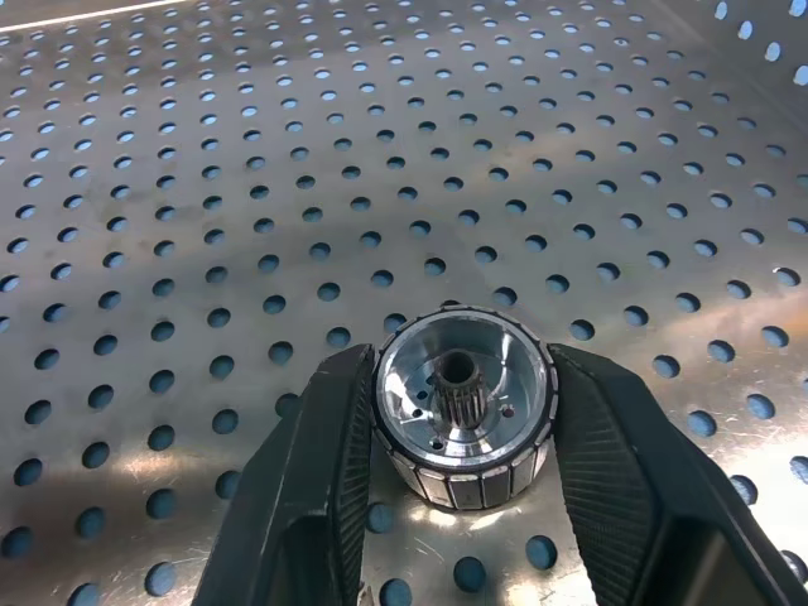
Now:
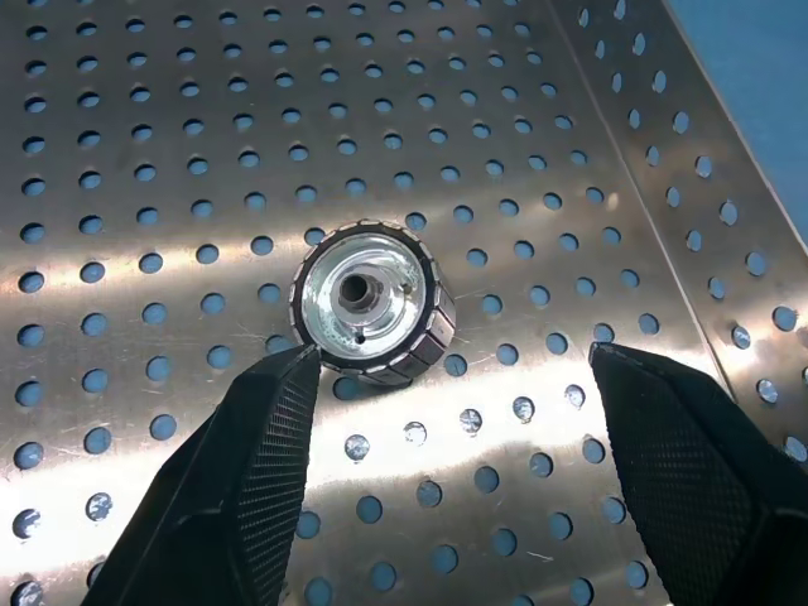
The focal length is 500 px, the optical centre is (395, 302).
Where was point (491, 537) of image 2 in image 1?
out of view
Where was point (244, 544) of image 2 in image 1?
on the gripper
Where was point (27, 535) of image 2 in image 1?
out of view
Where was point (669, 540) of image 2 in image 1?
on the gripper
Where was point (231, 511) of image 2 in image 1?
on the gripper
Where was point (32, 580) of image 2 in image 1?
out of view
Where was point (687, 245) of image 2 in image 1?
out of view
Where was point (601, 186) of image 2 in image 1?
out of view
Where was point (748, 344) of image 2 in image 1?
out of view
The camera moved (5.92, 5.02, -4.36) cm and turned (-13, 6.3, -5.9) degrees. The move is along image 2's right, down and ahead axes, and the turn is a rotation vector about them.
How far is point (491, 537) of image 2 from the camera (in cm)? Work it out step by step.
In image 1: out of view, so can't triangulate
Depth ≈ 14.9 cm
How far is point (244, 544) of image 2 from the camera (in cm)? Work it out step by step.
In image 1: it moves with the camera, so can't triangulate
Depth ≈ 6.4 cm
